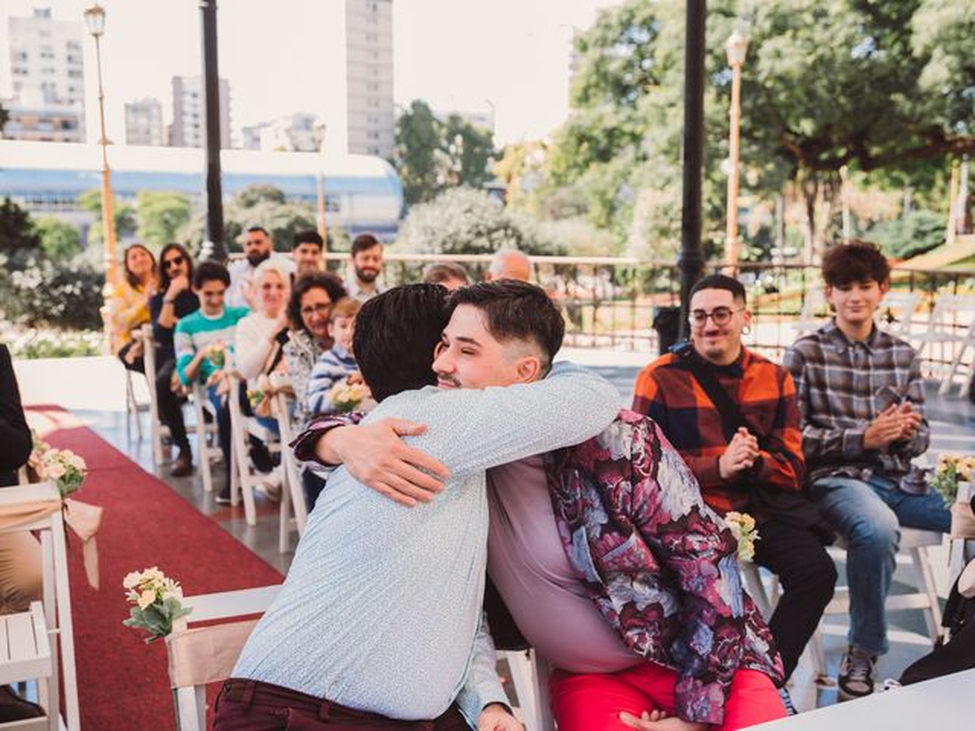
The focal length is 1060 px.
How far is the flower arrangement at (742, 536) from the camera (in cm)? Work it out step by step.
Endpoints: (733, 511), (752, 561)
Real span ≈ 11.5 cm
Apparent span = √((752 − 733)² + (561 − 511)²) = 53 px
Distance from the camera = focal length × real span ÷ apparent span = 1060 × 11.5 ÷ 53 = 230.0 cm
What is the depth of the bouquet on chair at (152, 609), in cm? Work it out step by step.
Endpoints: (152, 566), (152, 641)
Real span ≈ 12.9 cm
Apparent span = 641 − 566 = 75 px
Distance from the camera = focal length × real span ÷ apparent span = 1060 × 12.9 ÷ 75 = 182.3 cm
